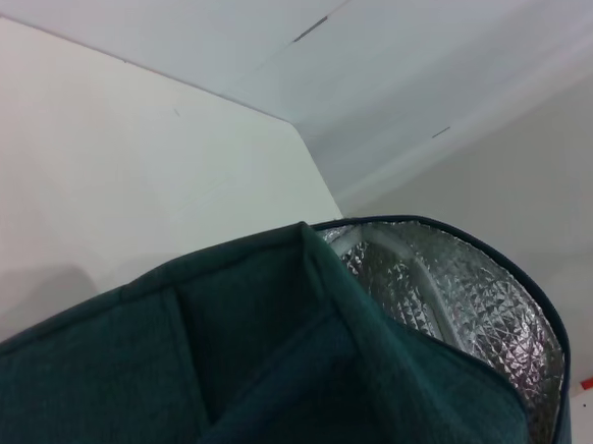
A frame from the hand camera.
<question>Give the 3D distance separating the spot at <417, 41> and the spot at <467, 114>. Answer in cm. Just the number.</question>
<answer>48.0</answer>
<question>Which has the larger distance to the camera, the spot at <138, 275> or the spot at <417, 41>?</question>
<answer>spot at <417, 41></answer>
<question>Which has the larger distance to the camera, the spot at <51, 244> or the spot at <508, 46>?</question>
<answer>spot at <508, 46></answer>
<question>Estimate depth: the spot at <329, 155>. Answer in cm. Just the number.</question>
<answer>105.5</answer>
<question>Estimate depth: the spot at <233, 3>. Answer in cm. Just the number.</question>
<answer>51.3</answer>
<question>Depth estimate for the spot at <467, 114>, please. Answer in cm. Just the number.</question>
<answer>120.4</answer>
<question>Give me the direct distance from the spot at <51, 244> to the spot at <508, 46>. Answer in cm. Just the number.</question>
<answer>78.9</answer>
